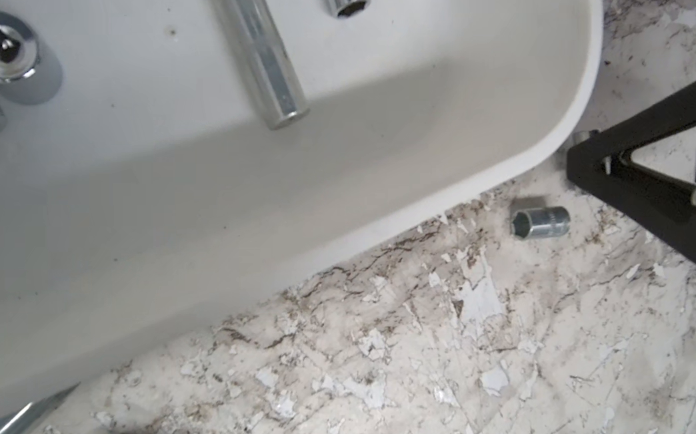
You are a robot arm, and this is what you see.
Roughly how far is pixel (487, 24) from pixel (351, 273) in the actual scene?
0.110m
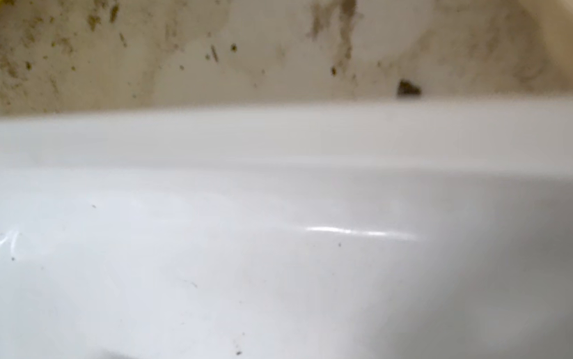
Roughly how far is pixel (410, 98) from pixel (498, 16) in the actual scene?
0.020m
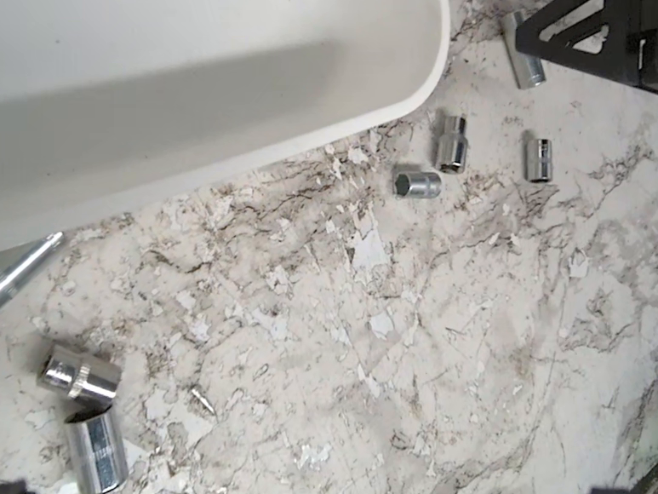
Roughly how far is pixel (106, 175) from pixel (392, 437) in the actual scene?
0.189m
